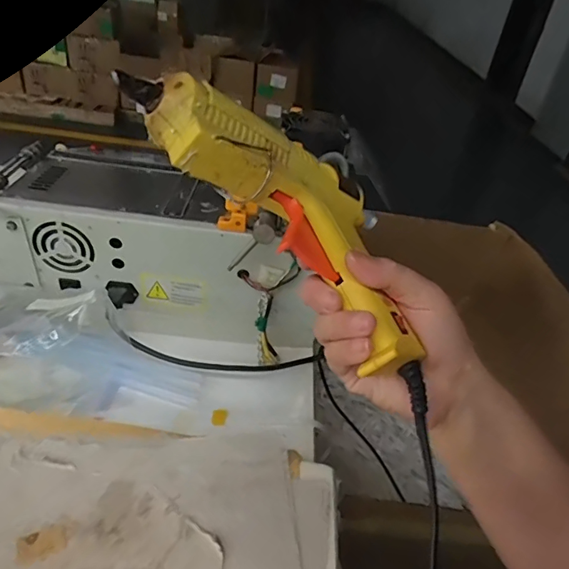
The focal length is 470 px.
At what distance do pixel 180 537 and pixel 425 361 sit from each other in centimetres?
24.2

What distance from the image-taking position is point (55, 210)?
0.546m

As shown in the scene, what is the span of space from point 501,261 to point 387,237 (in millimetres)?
285

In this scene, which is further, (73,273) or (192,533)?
(73,273)

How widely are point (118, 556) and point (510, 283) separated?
1096mm

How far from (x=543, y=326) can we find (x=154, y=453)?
1.167 m

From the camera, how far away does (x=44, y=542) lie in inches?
13.97

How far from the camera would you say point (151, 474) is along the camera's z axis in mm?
408

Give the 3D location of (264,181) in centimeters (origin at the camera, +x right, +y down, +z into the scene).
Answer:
(-1.2, -5.9, 26.9)

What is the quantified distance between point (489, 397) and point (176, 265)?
1.337 ft

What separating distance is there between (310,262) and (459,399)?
124 mm

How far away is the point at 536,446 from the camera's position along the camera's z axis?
28.8cm

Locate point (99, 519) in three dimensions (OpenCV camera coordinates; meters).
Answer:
(-0.146, 0.186, 0.374)

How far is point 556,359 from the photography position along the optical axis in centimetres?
136.3

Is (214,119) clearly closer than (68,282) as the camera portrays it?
Yes

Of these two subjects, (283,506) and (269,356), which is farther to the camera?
(269,356)

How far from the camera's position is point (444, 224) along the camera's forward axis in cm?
111.8

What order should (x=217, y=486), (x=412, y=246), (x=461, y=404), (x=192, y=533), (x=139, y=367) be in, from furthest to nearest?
1. (x=412, y=246)
2. (x=139, y=367)
3. (x=217, y=486)
4. (x=192, y=533)
5. (x=461, y=404)

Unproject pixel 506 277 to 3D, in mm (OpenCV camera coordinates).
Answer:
(543, -18, 1157)

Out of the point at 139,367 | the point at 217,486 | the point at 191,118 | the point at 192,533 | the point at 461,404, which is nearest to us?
the point at 191,118

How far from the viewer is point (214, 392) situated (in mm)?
575

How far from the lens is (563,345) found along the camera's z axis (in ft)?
4.222

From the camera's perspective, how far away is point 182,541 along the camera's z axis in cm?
36.6
